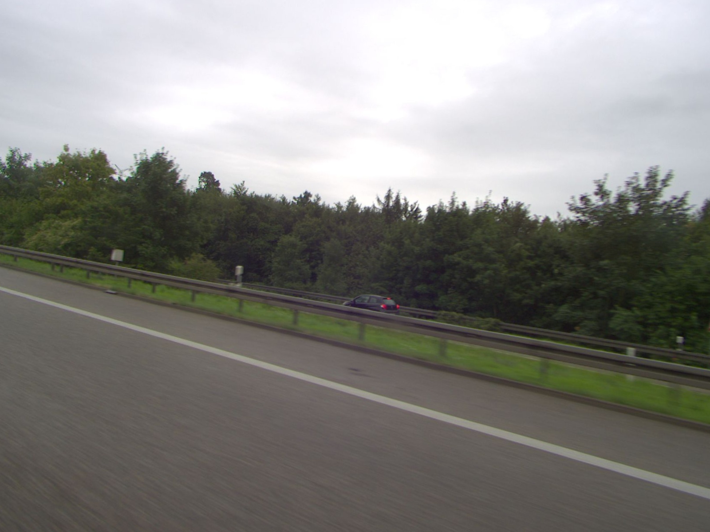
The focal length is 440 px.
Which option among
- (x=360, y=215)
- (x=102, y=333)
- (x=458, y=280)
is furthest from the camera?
(x=360, y=215)

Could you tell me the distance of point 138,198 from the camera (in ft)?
82.2

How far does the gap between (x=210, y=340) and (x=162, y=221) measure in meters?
20.3

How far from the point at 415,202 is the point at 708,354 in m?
39.2

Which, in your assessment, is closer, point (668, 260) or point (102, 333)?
point (102, 333)

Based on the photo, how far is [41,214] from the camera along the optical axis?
25970mm

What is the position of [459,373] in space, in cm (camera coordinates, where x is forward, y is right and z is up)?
(821, 195, -195)

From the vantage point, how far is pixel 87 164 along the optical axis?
27.2 m

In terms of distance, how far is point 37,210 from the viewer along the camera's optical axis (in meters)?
25.8

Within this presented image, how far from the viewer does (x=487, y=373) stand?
8.27 m

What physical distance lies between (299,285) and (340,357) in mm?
35086

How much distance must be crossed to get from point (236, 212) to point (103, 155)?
34.1m

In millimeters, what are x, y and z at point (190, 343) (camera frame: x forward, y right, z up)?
(7524, -2876, -1300)

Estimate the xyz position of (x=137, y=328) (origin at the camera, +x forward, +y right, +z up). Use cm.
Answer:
(829, -418, -116)

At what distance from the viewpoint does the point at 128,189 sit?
2515 centimetres

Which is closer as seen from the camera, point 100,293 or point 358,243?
point 100,293

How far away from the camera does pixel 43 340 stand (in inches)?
248

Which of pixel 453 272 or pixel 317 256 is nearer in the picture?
pixel 453 272

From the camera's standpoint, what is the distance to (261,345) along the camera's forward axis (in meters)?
8.20

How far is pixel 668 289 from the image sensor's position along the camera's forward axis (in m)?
20.7

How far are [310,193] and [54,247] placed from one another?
57263 millimetres

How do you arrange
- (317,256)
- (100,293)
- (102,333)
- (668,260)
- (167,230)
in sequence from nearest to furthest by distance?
1. (102,333)
2. (100,293)
3. (668,260)
4. (167,230)
5. (317,256)

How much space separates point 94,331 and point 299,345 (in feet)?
12.1
